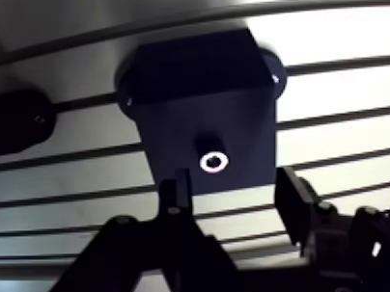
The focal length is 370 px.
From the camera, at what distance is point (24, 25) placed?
0.218 meters

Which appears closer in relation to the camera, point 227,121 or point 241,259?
point 227,121

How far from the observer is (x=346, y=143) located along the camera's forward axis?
307 millimetres

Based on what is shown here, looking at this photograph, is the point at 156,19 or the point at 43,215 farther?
the point at 43,215

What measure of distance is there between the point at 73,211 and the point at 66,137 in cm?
9.6

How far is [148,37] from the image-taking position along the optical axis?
234 mm

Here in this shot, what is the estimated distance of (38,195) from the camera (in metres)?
0.328

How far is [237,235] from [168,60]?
0.232 metres

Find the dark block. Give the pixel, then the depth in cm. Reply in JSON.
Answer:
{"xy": [196, 85], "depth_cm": 19.1}

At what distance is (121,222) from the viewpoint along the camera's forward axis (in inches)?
4.94

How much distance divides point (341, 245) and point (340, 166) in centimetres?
23.8

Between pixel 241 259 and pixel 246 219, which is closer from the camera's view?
pixel 246 219

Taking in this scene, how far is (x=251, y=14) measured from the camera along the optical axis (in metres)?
0.229

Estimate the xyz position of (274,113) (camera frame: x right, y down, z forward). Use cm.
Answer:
(4.3, -1.7, 19.4)

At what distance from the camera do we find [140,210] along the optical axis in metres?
0.349

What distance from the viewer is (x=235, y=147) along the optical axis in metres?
0.207

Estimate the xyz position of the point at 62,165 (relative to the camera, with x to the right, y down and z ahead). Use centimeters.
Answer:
(-11.4, 1.7, 30.5)

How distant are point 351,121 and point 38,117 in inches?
9.77
